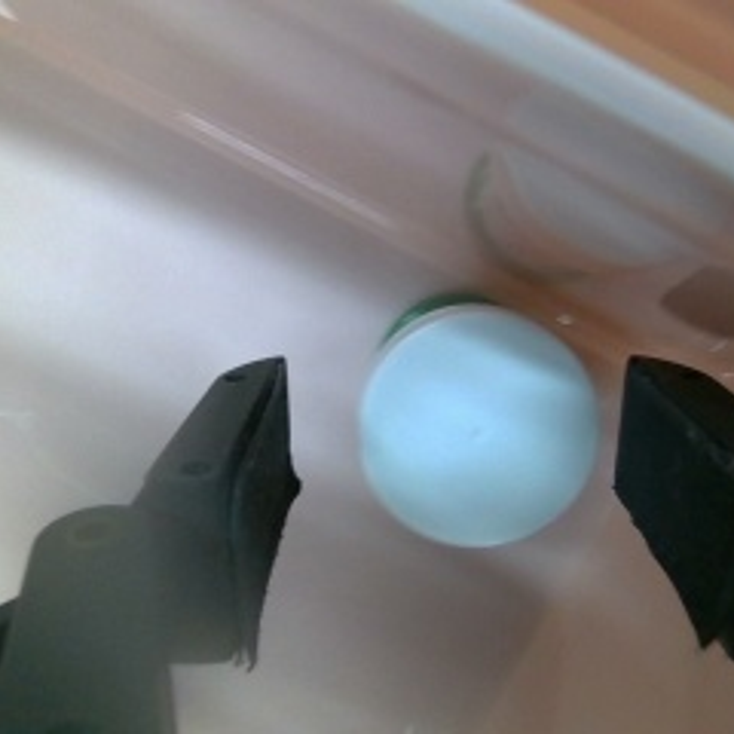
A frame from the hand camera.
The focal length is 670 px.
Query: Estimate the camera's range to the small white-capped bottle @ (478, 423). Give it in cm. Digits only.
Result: 10.6
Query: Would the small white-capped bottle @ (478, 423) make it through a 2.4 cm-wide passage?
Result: No
